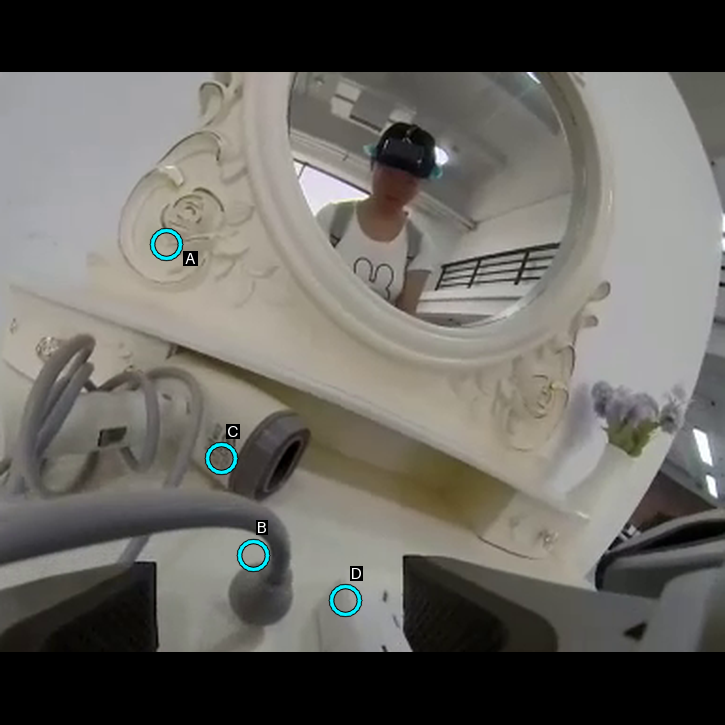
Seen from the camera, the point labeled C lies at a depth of 5.9 inches.
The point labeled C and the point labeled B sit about 2.4 inches from each other.
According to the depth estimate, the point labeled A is 10.0 inches from the camera.
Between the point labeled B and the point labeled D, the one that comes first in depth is the point labeled D.
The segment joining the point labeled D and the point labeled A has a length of 13.8 inches.
